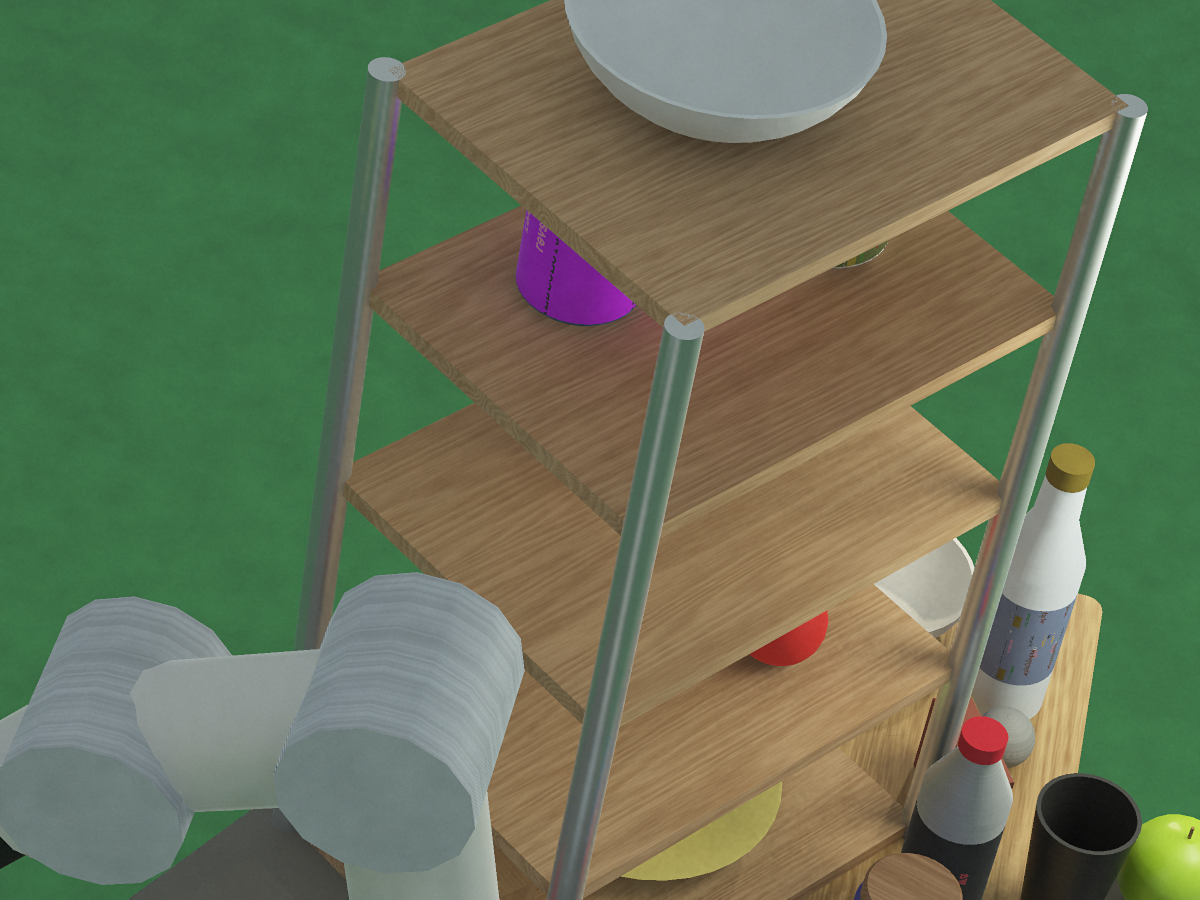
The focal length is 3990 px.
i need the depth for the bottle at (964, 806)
2.54 meters
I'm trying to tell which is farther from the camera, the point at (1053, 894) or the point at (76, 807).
the point at (1053, 894)
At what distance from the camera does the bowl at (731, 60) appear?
2.24 meters
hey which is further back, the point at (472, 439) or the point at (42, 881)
the point at (42, 881)
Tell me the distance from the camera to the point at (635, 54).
2.23 meters
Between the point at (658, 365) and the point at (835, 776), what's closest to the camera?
the point at (658, 365)
